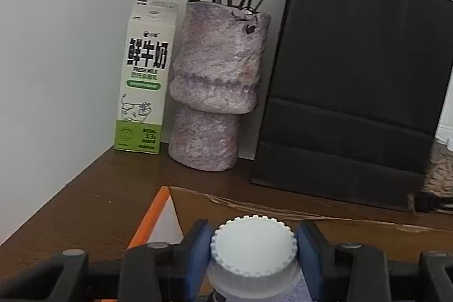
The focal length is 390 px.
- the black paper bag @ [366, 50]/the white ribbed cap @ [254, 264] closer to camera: the white ribbed cap
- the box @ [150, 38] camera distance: 54.0 centimeters
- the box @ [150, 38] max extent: 23.0 centimeters
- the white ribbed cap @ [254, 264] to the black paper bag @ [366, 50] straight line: 45.4 centimeters
